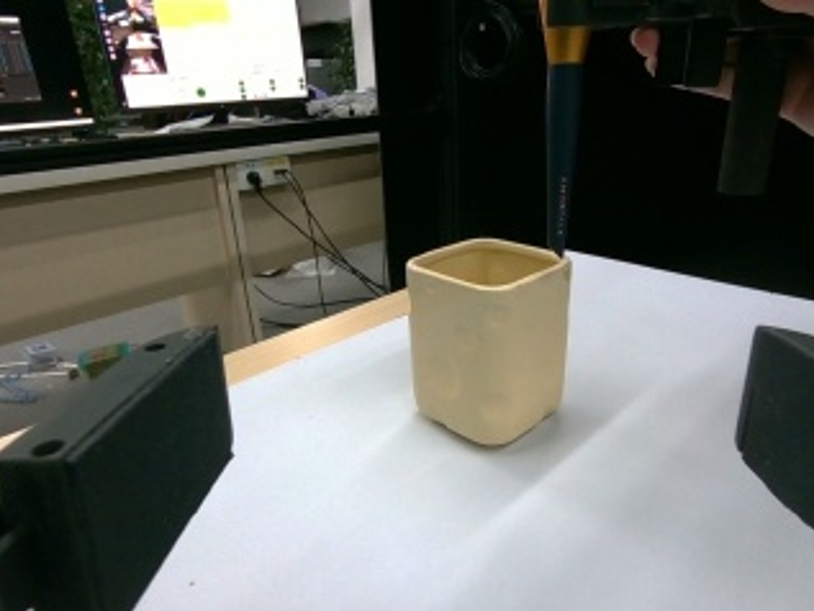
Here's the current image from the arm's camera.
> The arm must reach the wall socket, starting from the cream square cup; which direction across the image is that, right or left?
left
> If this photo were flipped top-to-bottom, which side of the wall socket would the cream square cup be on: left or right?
right
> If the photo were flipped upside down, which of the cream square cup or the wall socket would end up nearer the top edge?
the cream square cup
